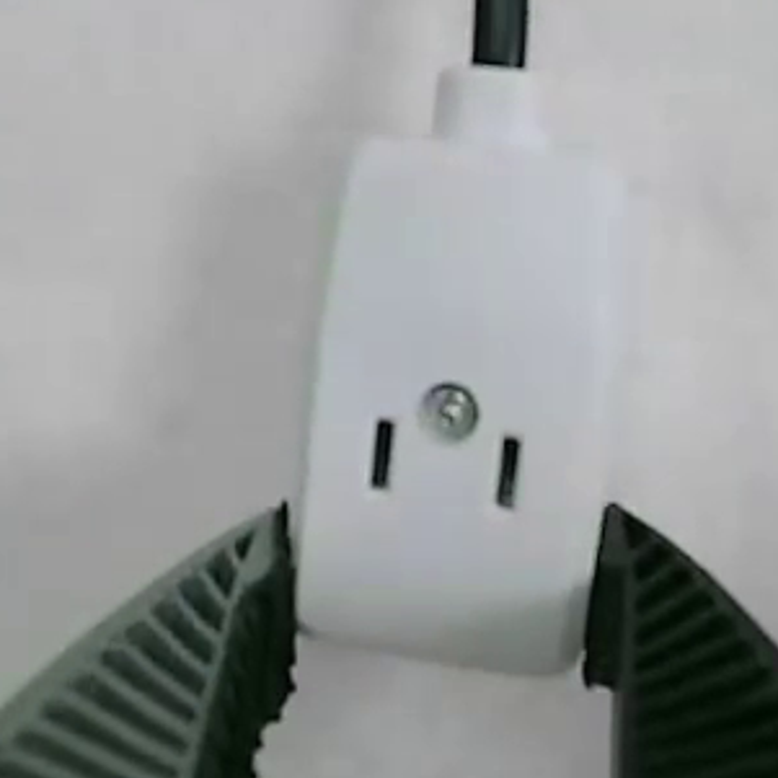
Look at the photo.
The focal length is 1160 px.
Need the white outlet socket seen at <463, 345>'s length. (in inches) 2.2 in
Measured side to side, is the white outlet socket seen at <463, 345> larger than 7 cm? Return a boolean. false
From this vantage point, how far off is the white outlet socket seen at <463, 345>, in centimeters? 10.6 cm
